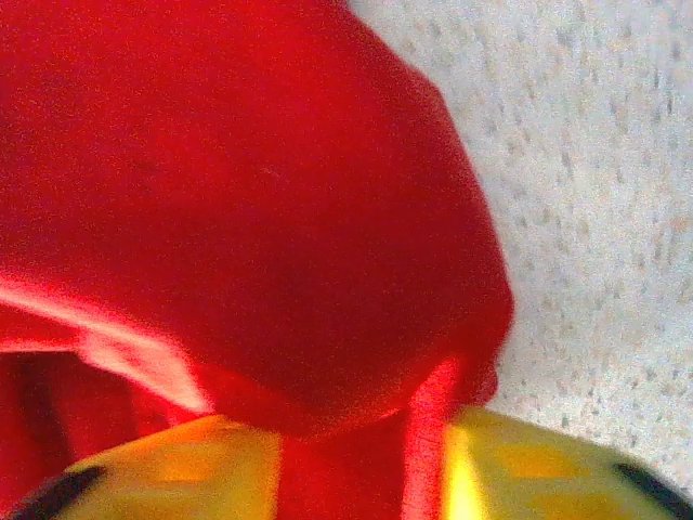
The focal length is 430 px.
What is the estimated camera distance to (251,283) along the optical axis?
0.316 ft

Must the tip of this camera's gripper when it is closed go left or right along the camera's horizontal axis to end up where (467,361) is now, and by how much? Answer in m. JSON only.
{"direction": "right", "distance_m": 0.029}

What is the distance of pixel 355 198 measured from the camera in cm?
10.6

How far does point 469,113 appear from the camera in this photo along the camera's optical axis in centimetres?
12.1

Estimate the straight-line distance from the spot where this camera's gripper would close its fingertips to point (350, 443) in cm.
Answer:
3.0

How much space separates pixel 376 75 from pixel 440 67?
2.3 cm

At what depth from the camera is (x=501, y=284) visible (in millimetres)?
122

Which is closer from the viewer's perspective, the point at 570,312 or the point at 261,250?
the point at 261,250

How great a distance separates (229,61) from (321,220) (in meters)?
0.05

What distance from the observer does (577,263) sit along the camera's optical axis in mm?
120

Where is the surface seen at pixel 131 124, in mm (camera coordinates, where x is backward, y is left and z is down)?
(-110, 56, -37)

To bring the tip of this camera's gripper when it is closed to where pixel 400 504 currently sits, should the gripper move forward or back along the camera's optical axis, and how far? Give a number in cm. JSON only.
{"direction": "forward", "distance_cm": 2.7}

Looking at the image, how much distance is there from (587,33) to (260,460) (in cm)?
13.3

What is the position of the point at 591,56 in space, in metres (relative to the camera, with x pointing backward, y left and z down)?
(-0.114, -0.066, -0.057)

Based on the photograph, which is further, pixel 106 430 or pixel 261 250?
pixel 106 430

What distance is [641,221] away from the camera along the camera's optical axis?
4.56 inches

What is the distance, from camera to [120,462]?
0.214 feet

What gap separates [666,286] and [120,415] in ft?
0.52

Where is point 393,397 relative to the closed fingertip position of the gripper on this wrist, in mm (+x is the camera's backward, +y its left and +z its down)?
(-15, -10, -1)

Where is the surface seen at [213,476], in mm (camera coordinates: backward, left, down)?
(-63, 20, 31)

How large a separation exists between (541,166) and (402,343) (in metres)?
0.07

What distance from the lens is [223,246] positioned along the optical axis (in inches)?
3.90

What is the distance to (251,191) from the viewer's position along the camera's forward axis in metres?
0.10

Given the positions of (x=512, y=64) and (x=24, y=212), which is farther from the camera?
(x=512, y=64)

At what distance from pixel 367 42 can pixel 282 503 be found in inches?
5.22
